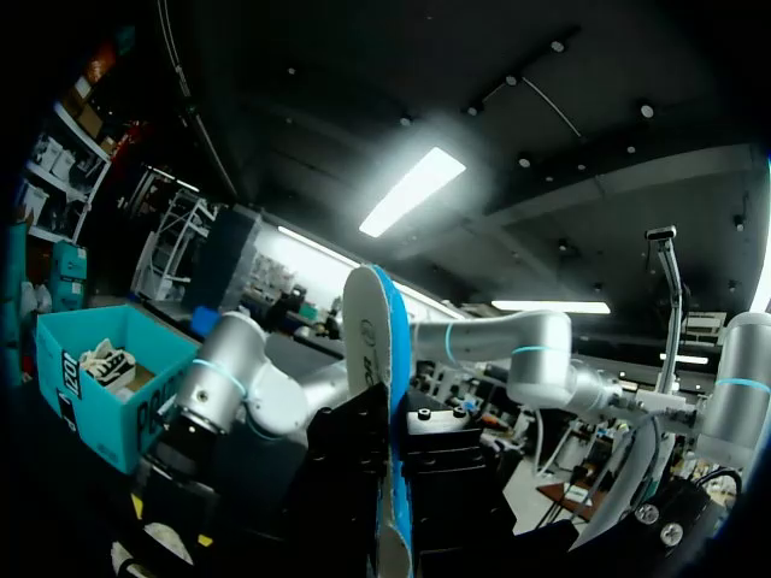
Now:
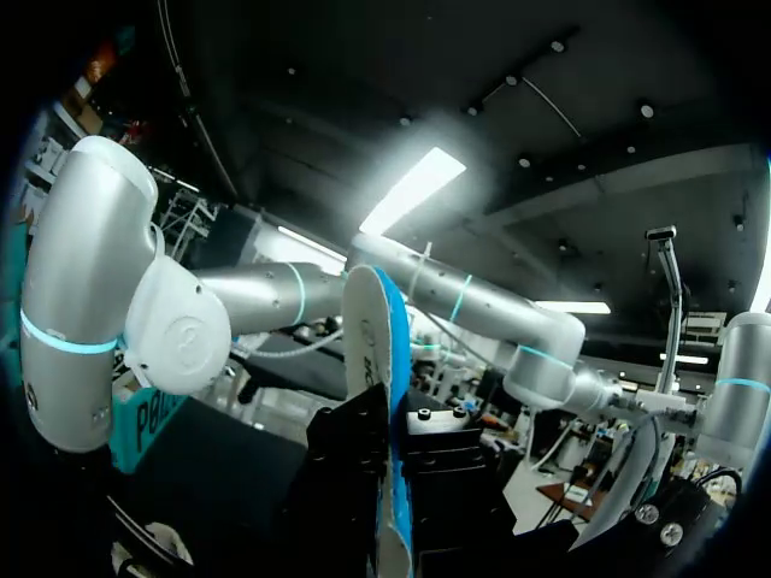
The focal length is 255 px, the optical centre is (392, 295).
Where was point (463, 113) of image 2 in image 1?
[463, 114]
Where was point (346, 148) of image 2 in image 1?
[348, 149]
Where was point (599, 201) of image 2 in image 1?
[599, 201]
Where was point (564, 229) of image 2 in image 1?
[564, 229]
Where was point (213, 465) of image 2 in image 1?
[214, 464]
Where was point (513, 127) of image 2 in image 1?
[513, 127]
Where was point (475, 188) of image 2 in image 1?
[474, 188]
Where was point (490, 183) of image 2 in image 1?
[489, 183]
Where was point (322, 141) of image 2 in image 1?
[322, 141]
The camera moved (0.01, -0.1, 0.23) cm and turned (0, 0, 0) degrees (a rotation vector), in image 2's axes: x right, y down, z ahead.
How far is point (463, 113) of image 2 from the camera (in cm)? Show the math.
In image 1: (463, 114)
Lens distortion: too large to triangulate
Depth ≈ 164.4 cm
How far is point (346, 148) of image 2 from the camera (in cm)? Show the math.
In image 1: (348, 149)
Lens distortion: too large to triangulate
Depth ≈ 251.5 cm
